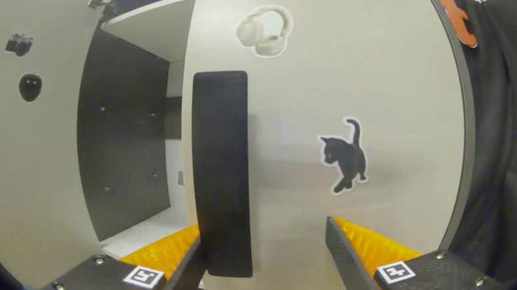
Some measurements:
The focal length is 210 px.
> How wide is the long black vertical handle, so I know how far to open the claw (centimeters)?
3.1 cm or so.
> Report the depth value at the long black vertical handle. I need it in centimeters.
Estimated at 11.3 cm.
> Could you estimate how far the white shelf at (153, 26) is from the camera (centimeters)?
28.9 cm, roughly.
